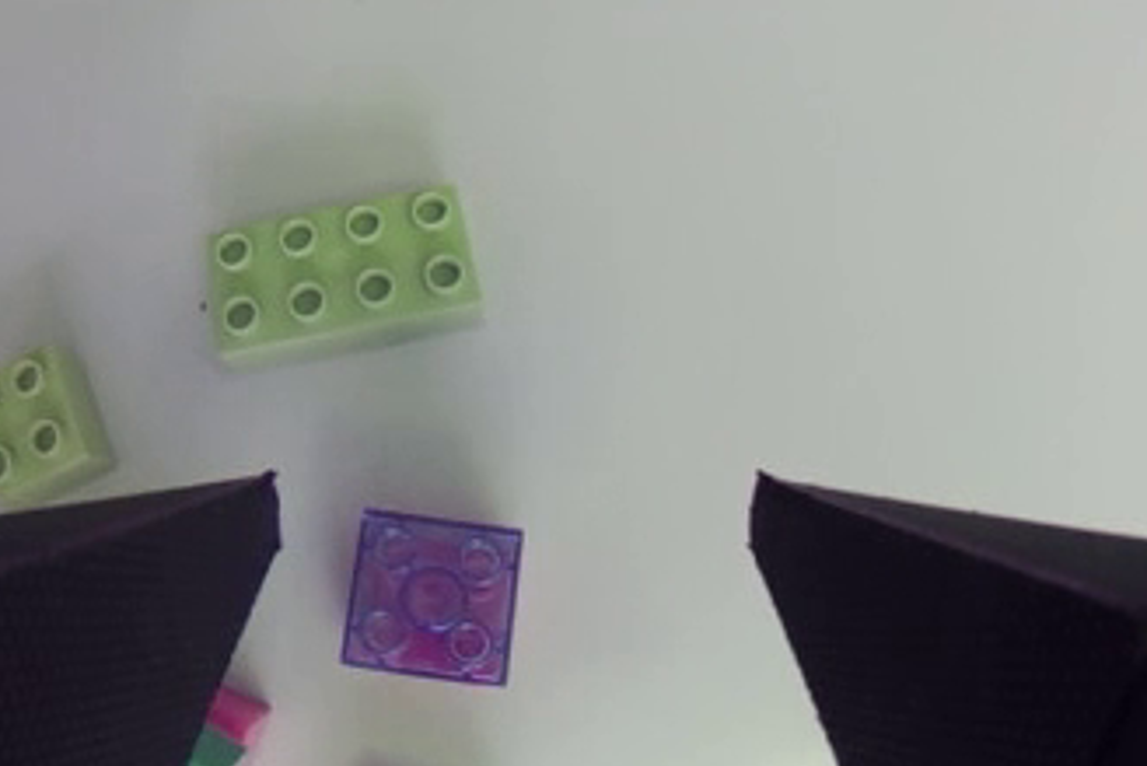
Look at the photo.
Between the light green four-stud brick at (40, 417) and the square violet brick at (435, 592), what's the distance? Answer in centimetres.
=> about 10.5 centimetres
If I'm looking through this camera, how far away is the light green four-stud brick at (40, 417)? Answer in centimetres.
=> about 16.4 centimetres
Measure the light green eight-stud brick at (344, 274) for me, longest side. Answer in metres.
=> about 0.064 metres
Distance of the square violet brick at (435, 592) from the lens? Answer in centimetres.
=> about 14.0 centimetres
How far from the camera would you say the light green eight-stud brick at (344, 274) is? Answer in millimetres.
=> about 181 millimetres
